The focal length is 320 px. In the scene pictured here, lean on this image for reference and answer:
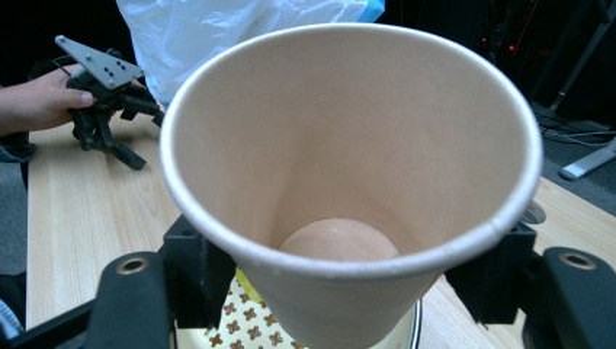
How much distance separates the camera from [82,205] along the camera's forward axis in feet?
1.238

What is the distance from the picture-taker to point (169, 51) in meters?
0.251

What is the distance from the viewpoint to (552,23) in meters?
1.631

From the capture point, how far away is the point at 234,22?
218 mm

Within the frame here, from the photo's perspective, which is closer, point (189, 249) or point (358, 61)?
point (189, 249)

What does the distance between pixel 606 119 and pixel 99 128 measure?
2.265m

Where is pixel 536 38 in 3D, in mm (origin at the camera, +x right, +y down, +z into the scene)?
(1249, -738, 1706)

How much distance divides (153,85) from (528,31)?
6.801ft

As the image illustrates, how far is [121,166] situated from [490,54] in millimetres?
1995

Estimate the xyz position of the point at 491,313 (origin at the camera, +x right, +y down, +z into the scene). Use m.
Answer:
(0.044, 0.033, 0.074)

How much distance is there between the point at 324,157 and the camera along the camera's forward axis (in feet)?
0.394

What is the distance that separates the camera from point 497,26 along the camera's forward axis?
1.743m

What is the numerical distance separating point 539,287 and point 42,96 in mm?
496

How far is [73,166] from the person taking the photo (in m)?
0.429

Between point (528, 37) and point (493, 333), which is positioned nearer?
point (493, 333)

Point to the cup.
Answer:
(349, 181)

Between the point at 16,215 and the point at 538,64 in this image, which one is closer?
the point at 16,215

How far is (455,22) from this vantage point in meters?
1.447
